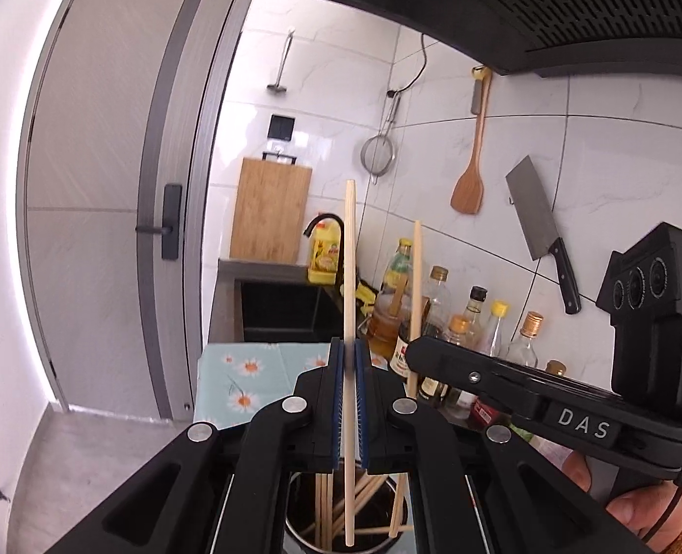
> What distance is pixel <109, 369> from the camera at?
106.7cm
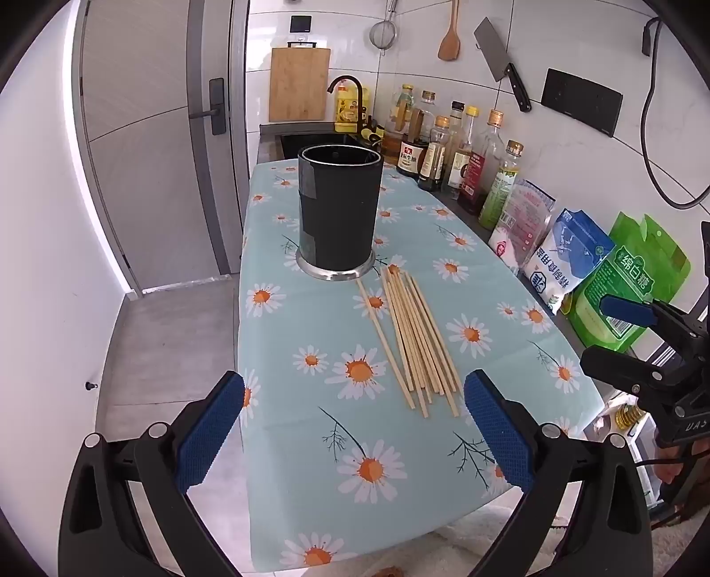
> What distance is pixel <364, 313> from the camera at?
34.3cm
